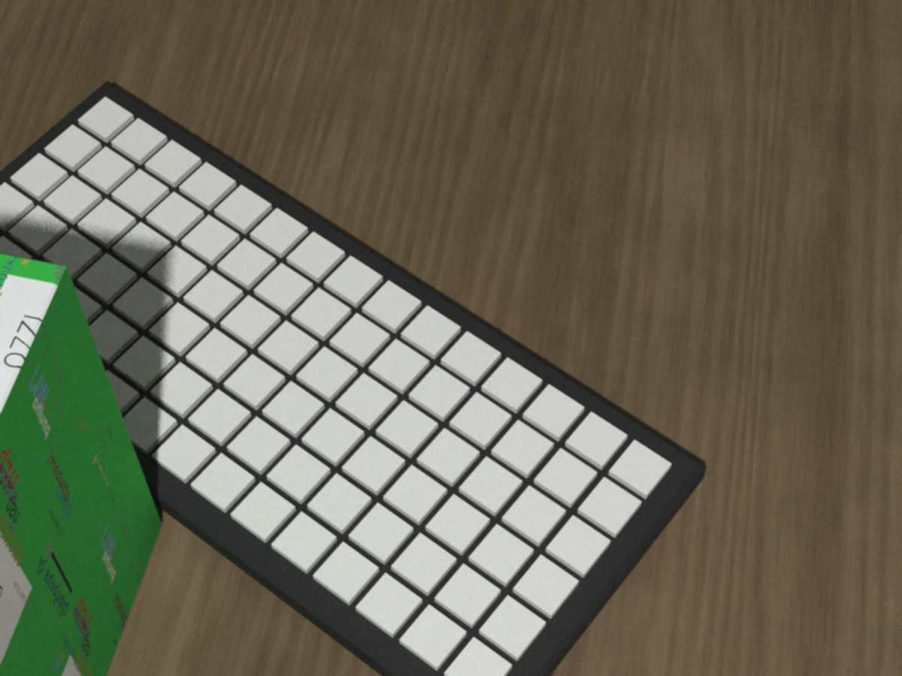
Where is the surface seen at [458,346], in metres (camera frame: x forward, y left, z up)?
(0.588, -0.003, -0.003)

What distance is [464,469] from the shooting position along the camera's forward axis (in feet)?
1.840

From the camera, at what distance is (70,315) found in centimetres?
44.1

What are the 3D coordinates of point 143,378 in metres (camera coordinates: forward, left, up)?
(0.582, 0.114, -0.015)

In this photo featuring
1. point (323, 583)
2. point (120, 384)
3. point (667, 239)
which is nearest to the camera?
point (323, 583)

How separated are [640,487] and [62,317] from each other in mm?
220

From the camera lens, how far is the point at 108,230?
618mm

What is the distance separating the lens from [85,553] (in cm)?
49.2

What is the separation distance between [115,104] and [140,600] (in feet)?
0.709

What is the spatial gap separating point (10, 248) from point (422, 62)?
0.195 metres

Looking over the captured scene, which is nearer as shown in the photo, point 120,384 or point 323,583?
point 323,583

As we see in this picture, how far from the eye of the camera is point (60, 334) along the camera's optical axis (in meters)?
0.436

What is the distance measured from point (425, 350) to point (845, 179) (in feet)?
0.644

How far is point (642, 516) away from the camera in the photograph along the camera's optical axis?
553mm

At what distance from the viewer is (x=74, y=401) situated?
0.457 m

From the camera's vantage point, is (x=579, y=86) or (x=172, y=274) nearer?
(x=172, y=274)

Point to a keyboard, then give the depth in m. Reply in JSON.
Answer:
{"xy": [337, 408], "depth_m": 0.578}

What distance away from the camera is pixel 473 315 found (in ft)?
2.021
